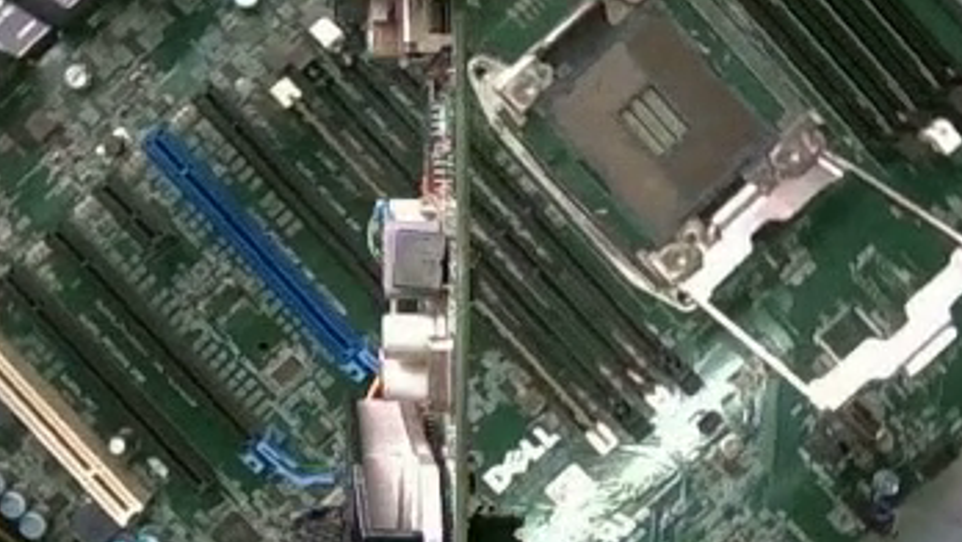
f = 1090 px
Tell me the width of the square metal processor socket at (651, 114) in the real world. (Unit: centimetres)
About 5.9 cm
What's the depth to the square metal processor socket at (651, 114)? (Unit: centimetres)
About 33.5 cm
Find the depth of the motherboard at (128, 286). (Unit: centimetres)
About 33.4 cm
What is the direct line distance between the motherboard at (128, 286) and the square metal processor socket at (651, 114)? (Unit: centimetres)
About 16.9 cm
